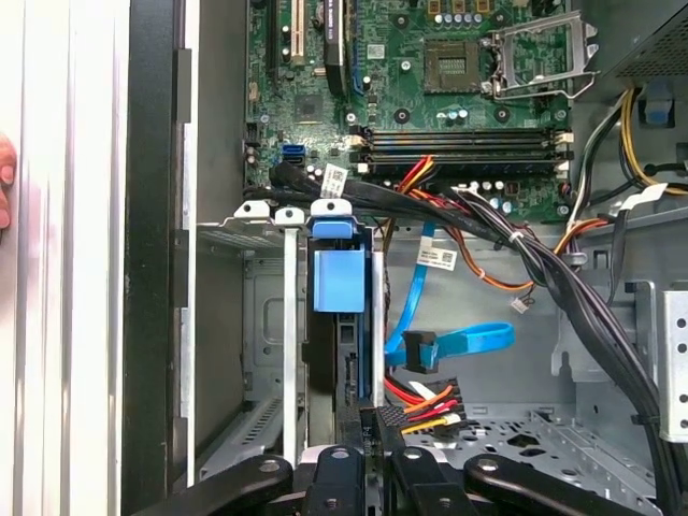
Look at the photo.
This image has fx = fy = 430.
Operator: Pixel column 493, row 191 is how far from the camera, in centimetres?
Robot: 31.5 cm
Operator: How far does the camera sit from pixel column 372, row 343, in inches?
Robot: 7.5 in
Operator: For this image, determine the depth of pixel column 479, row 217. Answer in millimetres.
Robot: 264 mm
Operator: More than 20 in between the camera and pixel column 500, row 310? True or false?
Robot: False
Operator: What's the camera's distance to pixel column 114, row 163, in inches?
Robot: 13.8 in
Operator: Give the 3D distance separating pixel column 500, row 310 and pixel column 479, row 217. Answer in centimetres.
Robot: 9.9 cm
